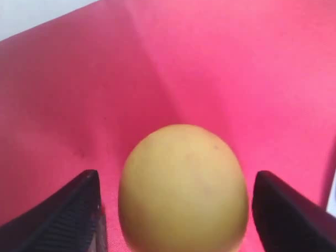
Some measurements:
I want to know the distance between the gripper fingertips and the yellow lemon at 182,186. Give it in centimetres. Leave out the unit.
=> 2.4
